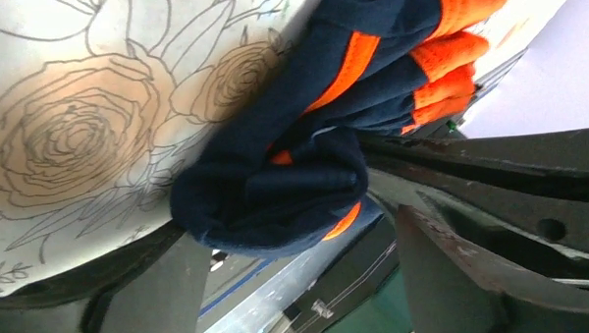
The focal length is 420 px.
Query: The point at (47, 52) and the point at (233, 262): which of them is farther from the lens?
(a) the point at (233, 262)
(b) the point at (47, 52)
Result: a
Query: Quick one: depth of the point at (76, 49)?
(a) 98 millimeters
(b) 67 millimeters
(c) 46 millimeters
Result: b
Query: What's nearer the camera in this picture, the point at (47, 48) or the point at (432, 313)?
(a) the point at (432, 313)
(b) the point at (47, 48)
Result: b
Query: Can you measure the point at (47, 48) to the point at (358, 179)?
(a) 248 millimeters
(b) 149 millimeters
(c) 90 millimeters
Result: c
Query: Would you say the point at (52, 154) is behind the point at (358, 179), depth-wise, from the camera's view?
(a) No
(b) Yes
Result: a
Query: Kindly provide the distance between the point at (47, 52) and the point at (52, 154).
(a) 24 millimeters
(b) 34 millimeters
Result: a
